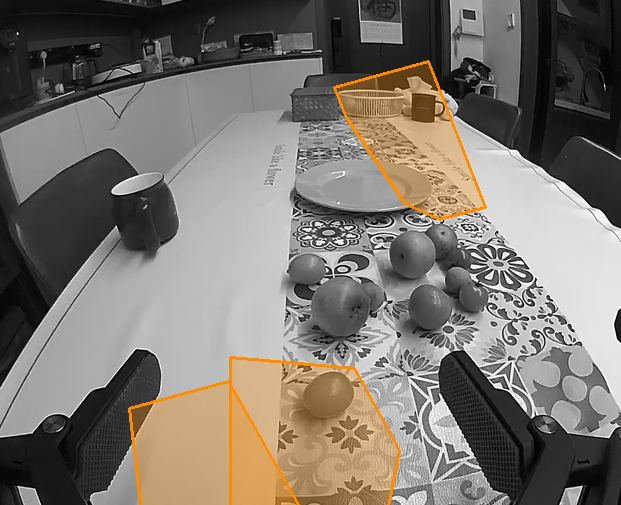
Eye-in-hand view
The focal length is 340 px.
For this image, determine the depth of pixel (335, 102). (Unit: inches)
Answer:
41.4 inches
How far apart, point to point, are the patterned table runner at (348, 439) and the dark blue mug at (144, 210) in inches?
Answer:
13.3 inches
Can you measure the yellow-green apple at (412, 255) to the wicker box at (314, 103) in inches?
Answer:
34.8 inches
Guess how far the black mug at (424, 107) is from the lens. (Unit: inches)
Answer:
40.3 inches
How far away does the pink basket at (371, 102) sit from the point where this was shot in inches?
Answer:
42.5 inches
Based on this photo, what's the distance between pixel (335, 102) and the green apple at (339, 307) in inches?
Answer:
37.8 inches
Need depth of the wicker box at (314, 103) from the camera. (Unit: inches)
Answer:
41.3 inches
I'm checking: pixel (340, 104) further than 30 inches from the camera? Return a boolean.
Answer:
True
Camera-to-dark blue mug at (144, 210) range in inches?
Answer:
14.9 inches
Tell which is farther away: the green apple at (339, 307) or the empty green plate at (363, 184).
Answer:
The empty green plate
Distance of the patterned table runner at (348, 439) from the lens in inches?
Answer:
8.1 inches
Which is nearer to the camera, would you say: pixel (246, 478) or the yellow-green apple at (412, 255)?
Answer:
Pixel (246, 478)
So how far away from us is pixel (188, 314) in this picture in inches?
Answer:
12.6 inches
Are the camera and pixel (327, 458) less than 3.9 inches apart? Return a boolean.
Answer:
False
